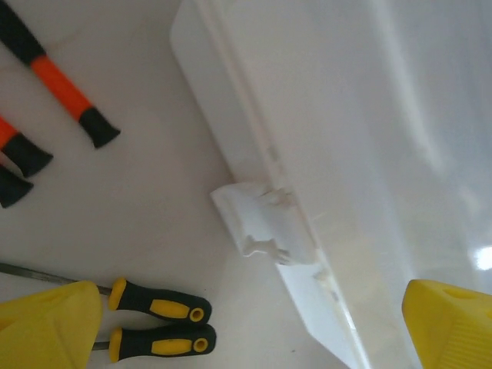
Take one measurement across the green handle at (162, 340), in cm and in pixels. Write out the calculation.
Actual span ≈ 6.0 cm
Edges: (109, 346), (215, 336)
Span in pixels = √((215 − 109)² + (346 − 336)²) = 106 px
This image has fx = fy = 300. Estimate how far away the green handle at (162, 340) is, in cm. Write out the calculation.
Distance from the camera = focal length × actual span / span in pixels = 300 × 6.0 / 106 = 17.0 cm
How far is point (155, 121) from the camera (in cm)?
17.8
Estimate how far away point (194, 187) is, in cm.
19.1
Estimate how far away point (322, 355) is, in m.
0.25
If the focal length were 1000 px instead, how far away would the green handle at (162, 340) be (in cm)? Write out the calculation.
Distance from the camera = focal length × actual span / span in pixels = 1000 × 6.0 / 106 = 56.6 cm
